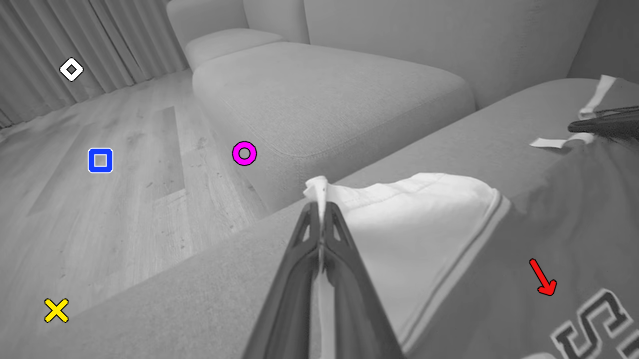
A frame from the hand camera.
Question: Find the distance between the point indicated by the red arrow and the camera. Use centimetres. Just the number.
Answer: 16.3

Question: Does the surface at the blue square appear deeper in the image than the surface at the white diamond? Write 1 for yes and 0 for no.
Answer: 0

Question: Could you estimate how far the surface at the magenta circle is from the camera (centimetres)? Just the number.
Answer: 63.6

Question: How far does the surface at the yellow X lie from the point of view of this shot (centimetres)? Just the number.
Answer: 64.8

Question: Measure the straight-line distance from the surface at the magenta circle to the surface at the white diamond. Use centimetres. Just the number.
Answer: 318.1

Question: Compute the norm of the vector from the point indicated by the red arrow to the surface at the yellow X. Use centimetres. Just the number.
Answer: 106.8

